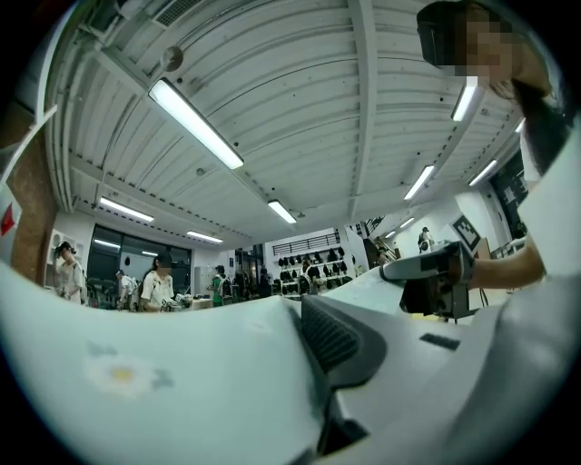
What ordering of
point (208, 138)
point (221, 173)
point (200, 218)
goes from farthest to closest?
point (200, 218)
point (221, 173)
point (208, 138)

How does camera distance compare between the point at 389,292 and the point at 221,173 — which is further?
the point at 221,173

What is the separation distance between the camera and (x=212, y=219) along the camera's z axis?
3474 millimetres

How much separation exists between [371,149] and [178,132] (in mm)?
2820

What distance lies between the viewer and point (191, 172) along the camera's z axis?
185.3 centimetres

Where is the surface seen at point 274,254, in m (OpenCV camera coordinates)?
(-0.560, 0.822, 4.640)

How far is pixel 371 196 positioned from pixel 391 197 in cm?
80.1

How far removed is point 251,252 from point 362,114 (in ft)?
16.33

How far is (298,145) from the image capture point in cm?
178.0

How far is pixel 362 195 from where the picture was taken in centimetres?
295.9

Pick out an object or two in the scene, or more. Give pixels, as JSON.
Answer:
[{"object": "tablecloth", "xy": [137, 381]}]

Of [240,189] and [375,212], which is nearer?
[240,189]

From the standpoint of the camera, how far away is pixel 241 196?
8.995ft

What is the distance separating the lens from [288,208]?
3.53 m

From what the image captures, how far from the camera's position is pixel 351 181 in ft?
8.76

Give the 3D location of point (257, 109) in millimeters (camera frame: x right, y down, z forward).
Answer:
(-375, -1363, 1208)

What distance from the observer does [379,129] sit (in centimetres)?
149.6

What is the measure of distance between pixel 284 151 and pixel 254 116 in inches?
26.37
